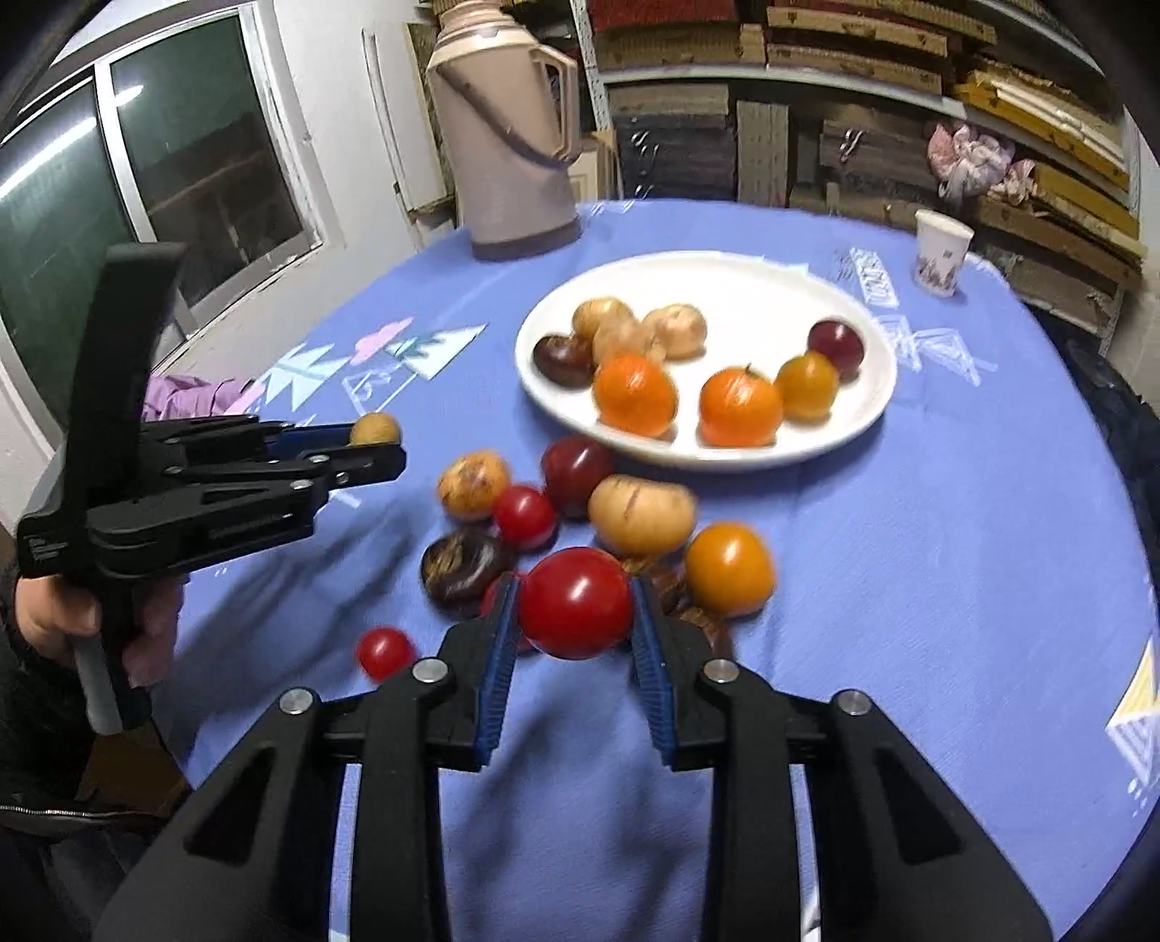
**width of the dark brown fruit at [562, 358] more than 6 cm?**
No

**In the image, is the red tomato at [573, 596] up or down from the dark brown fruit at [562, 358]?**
Down

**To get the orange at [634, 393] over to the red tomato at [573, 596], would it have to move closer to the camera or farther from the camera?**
Closer

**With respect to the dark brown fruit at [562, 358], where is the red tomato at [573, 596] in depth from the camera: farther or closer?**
Closer

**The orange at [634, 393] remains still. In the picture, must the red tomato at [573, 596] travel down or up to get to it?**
Up

